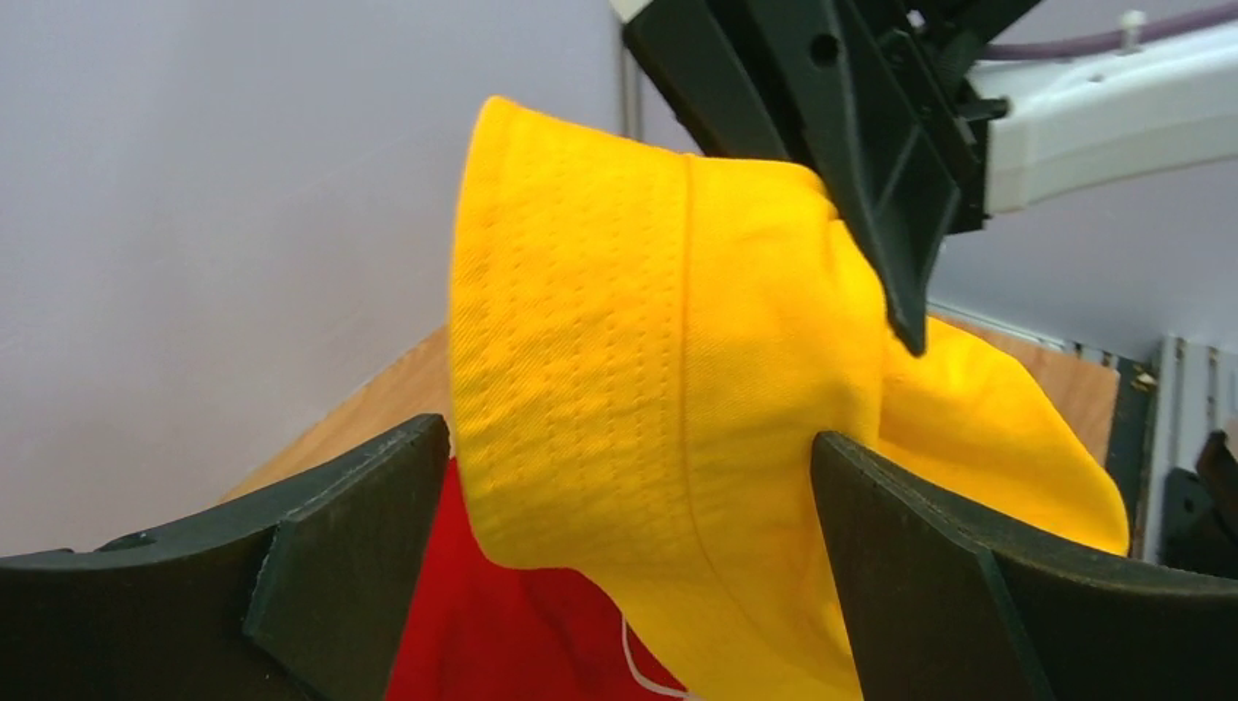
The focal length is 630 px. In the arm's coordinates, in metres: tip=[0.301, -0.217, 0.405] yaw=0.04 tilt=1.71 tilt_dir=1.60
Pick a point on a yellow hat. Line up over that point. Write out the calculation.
Yellow hat: pixel (672, 339)
Going straight down, the gripper lands at: (627, 435)
Gap right in the image ≈ 0.012 m
Gap up in the image ≈ -0.001 m
Image right, in the arm's axes = (cos(yaw), sin(yaw)) = (cos(0.04), sin(0.04)) = (0.999, 0.040)
Image up, in the arm's axes = (-sin(yaw), cos(yaw)) = (-0.040, 0.999)
Move = gap right · image right + gap up · image up = 0.012 · (0.999, 0.040) + (-0.001) · (-0.040, 0.999) = (0.012, -0.001) m
Goal = tip + move = (0.301, -0.217) + (0.012, -0.001) = (0.313, -0.218) m
Distance to move = √(0.012² + (-0.001)²) = 0.012 m
Lined up already (within 0.02 m)? 0.012 < 0.02, so yes
